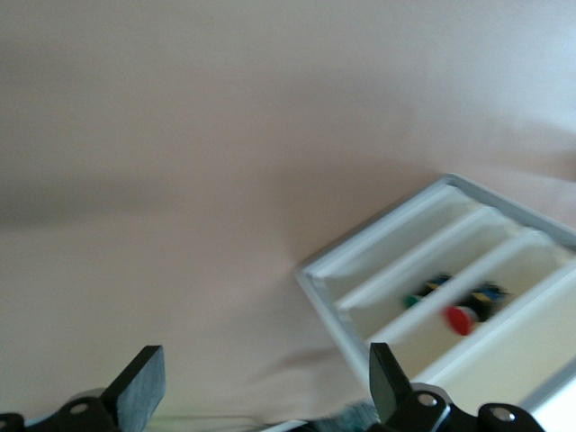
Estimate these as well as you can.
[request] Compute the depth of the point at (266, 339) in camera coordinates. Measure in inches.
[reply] 22.8 in
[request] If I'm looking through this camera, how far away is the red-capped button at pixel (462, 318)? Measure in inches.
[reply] 16.2 in
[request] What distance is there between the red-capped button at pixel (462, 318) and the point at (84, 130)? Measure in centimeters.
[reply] 44.5 cm
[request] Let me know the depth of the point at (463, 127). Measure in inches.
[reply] 19.7 in
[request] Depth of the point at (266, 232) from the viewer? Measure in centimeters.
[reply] 45.5 cm
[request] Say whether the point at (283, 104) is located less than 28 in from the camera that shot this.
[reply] yep
